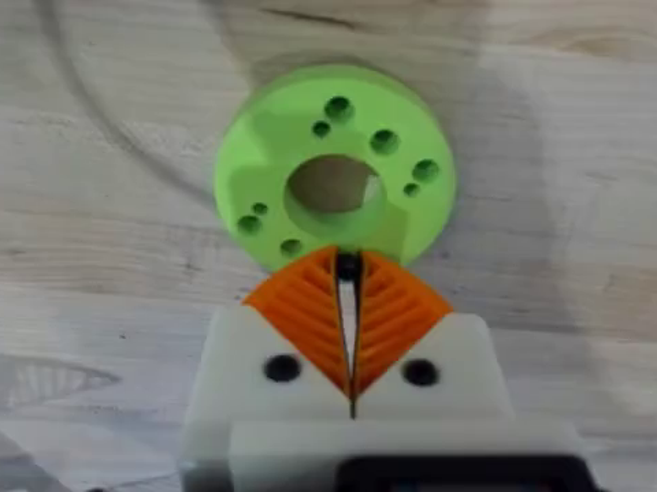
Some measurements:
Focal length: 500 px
I need to know if the disc at [333, 185] is closer than 9 centimeters to the camera. Answer yes or no. Answer: no
Which of these two is further from the camera: pixel [199, 205], pixel [237, 38]? Answer: pixel [199, 205]
What distance is pixel [214, 155] from the camera at? Use cm. Answer: 19.7
Tell me how far into the scene pixel [137, 384] sits, measured from the camera. Use cm. Answer: 28.3
Is the camera more than 40 centimeters away from pixel [613, 185]? Answer yes or no. Answer: no
What is the distance between pixel [312, 179] and the disc at [333, 185], measured point to point? Use cm. Answer: 0.9
For this image, determine the depth of pixel [40, 227]. Use cm. Answer: 21.8
From where this photo was taken, how far away is pixel [312, 179]? Use cm. Answer: 20.0
